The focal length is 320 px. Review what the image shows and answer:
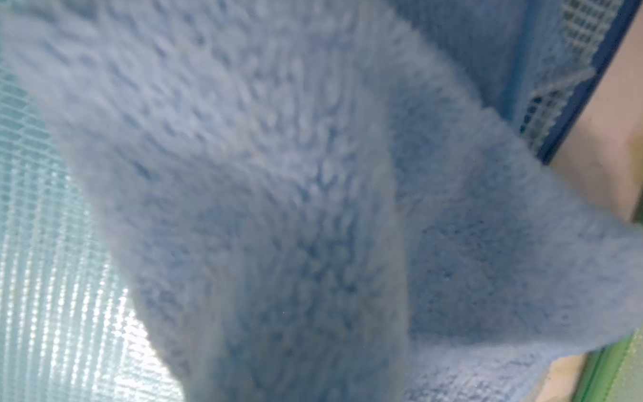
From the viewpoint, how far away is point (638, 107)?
10.1cm

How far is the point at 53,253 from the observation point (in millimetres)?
100

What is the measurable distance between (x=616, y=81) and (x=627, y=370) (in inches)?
4.58

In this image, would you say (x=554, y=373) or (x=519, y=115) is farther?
(x=554, y=373)

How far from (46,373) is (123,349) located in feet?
0.097

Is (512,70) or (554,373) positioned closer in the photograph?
(512,70)

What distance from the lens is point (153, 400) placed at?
121 mm

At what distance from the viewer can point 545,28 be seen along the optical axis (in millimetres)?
90

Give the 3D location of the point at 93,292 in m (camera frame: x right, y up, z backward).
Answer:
(-0.074, -0.028, -0.106)

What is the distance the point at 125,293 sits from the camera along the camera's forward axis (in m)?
0.107

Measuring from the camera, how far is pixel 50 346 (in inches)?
4.37

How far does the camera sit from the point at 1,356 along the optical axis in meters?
0.111

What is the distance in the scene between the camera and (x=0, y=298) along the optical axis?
0.104 metres

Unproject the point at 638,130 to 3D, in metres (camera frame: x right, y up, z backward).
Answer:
(0.104, 0.021, -0.103)

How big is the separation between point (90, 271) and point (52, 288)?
0.046 feet

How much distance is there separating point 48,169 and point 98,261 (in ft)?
0.094

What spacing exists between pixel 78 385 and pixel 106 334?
0.025 metres

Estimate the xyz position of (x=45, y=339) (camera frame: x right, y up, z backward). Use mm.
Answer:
(-94, -44, -110)

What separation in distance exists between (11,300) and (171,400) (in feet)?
0.203

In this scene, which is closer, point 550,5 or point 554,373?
point 550,5

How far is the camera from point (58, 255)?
0.330 feet
